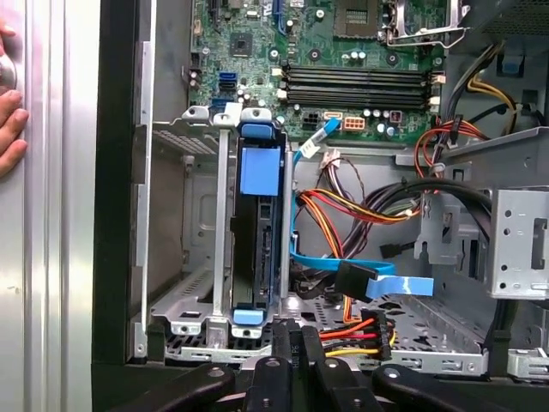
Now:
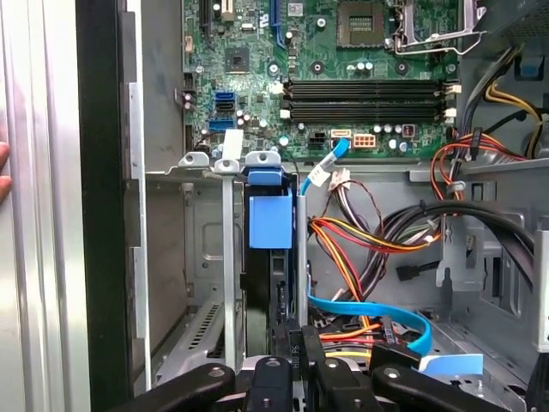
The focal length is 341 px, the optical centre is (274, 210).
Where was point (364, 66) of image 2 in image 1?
[358, 55]
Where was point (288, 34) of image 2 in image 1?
[289, 22]
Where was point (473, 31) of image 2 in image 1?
[458, 27]
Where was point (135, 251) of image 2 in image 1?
[140, 188]
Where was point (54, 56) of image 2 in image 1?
[72, 33]
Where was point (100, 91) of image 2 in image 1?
[118, 46]
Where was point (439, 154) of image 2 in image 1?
[423, 139]
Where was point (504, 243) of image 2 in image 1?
[473, 213]
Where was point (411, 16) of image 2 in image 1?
[402, 12]
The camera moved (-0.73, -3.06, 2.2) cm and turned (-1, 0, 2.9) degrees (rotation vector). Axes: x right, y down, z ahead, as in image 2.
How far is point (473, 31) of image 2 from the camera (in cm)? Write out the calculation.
In image 1: (458, 27)
Lens distortion: small
Corrected for the turn = (458, 27) rotated by (1, 0, -2.9) degrees = (450, 10)
Shift in x = 450 − 473 = -23 px
Pixels from centre = 450 − 274 = 176 px
Depth = (focal length × move right − pixels from centre × move ahead) ÷ shift = (341 × (-0.73) − 176 × 2.2) ÷ (-23) = (-248.93 − 387.2) ÷ (-23) = -636.13 ÷ (-23) = 27.7 cm
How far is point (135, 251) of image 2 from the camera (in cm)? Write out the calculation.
In image 1: (140, 188)
Lens distortion: small
Corrected for the turn = (140, 188) rotated by (1, 0, -2.9) degrees = (139, 189)
Shift in y = 189 − 251 = -62 px
Pixels from centre = 189 − 210 = -21 px
Depth = (focal length × move down − pixels from centre × move ahead) ÷ shift = (341 × (-3.06) − (-21) × 2.2) ÷ (-62) = (-1043.46 − (-46.2)) ÷ (-62) = -997.26 ÷ (-62) = 16.1 cm
